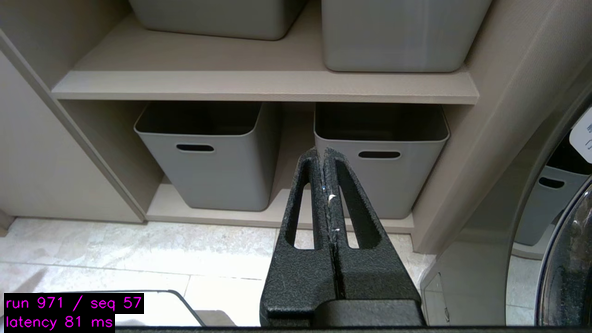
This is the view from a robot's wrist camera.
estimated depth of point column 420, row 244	0.712 m
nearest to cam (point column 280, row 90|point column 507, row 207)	point column 507, row 207
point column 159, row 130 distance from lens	0.671 m
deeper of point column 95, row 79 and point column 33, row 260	point column 33, row 260
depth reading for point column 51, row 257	0.773 m
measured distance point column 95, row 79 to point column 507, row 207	0.682 m
